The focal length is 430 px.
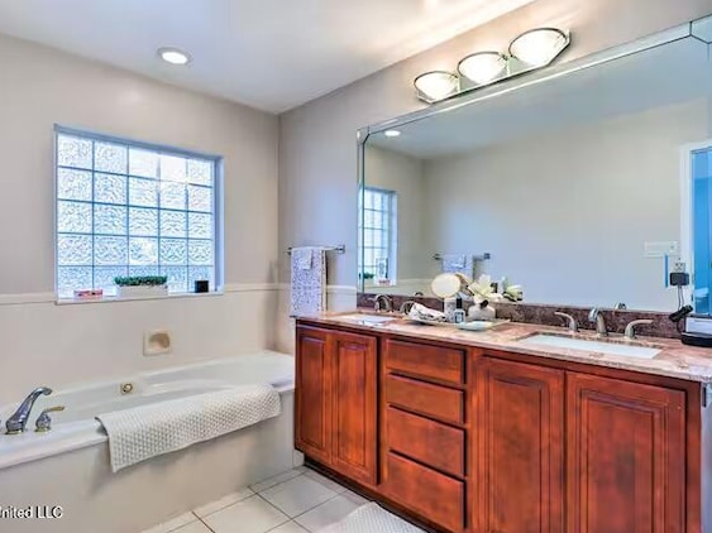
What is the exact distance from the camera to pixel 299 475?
2468 mm

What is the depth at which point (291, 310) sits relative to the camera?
3.31 m

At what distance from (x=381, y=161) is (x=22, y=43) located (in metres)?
2.11

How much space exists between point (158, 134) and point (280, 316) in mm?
1607

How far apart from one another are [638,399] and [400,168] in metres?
1.85

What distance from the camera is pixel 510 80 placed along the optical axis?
6.93 ft

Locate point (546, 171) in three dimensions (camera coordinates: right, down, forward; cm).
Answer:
(94, -47, 209)

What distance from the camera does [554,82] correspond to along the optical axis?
6.52 ft

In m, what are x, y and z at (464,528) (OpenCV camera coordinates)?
(0.44, 1.06, 1.71)

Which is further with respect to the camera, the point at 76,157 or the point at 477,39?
the point at 76,157

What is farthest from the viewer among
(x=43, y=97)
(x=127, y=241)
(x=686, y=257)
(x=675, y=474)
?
(x=127, y=241)

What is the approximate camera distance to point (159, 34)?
227 centimetres

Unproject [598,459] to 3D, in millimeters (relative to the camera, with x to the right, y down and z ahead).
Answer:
(778, 618, 1365)

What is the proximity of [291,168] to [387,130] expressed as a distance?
1.00 metres

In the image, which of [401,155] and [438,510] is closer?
[438,510]

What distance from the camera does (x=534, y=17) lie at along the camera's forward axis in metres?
1.97

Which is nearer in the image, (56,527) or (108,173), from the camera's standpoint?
(56,527)

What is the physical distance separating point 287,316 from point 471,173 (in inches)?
71.9

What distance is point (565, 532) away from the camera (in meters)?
1.44

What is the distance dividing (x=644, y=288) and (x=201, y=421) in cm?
210

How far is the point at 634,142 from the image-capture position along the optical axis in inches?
70.8

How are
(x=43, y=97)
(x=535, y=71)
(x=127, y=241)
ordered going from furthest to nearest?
(x=127, y=241), (x=43, y=97), (x=535, y=71)

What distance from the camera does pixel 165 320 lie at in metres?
2.91
